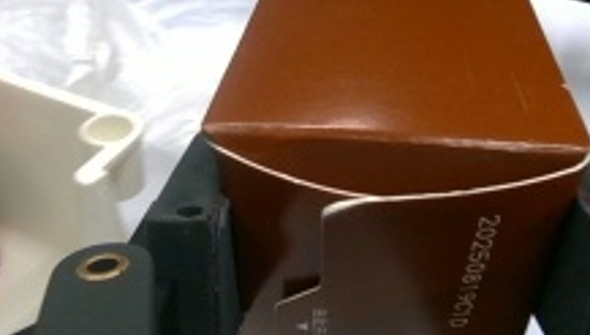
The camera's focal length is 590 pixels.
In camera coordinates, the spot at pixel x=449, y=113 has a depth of 7.8 centimetres.
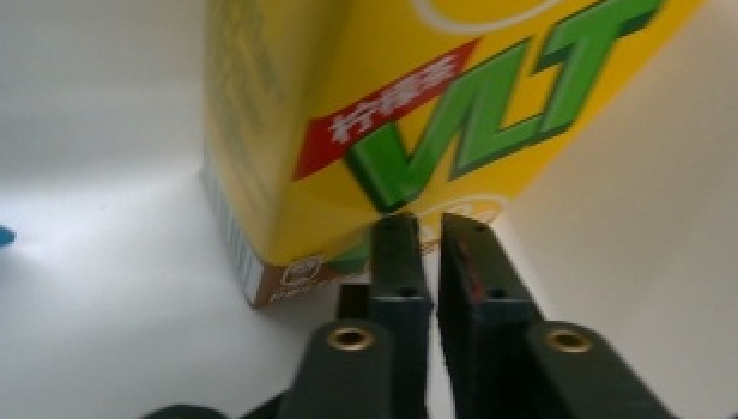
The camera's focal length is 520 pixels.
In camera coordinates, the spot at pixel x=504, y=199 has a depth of 11.0 centimetres.
